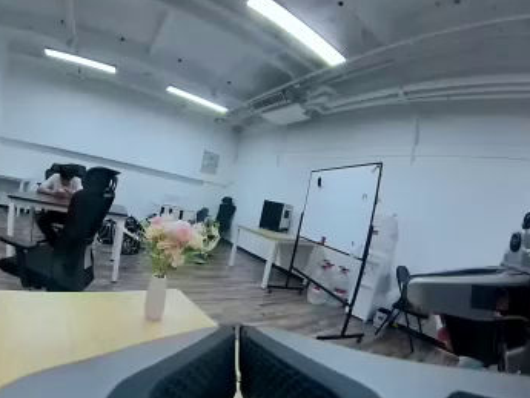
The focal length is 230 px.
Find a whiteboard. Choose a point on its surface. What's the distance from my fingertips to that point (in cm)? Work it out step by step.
Where the fingertips would meet: at (254, 320), depth ≈ 11.0 cm
Whiteboard: at (338, 209), depth ≈ 267.6 cm
Forward = object depth - fingertip depth = 267.6 - 11.0 = 256.6 cm
Right of the fingertips ≈ 119.7 cm
Down from the fingertips ≈ -9.3 cm
Total distance = √(forward² + right² + down²) = √(256.6² + 119.7² + (-9.3)²) = 283.3 cm
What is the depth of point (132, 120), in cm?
504.2
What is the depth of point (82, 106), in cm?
432.0
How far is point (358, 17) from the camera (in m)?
2.28
